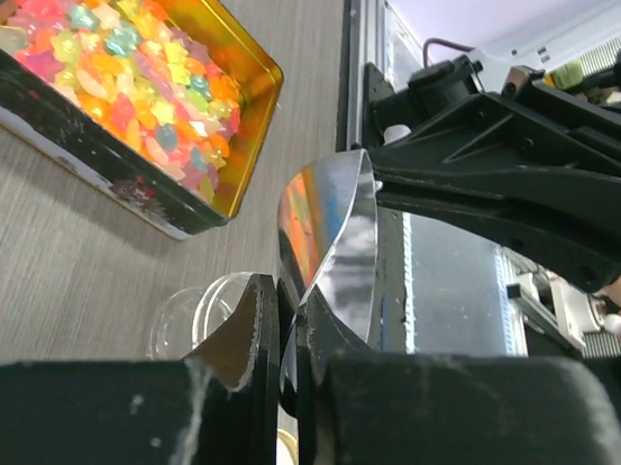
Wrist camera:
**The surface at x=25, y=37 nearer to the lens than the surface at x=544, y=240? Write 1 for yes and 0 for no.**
0

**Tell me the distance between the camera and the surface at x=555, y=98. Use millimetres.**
218 mm

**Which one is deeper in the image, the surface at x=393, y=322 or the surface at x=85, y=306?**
the surface at x=393, y=322

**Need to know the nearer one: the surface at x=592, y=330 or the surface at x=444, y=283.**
the surface at x=444, y=283

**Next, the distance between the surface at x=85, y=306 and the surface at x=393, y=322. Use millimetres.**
353 mm

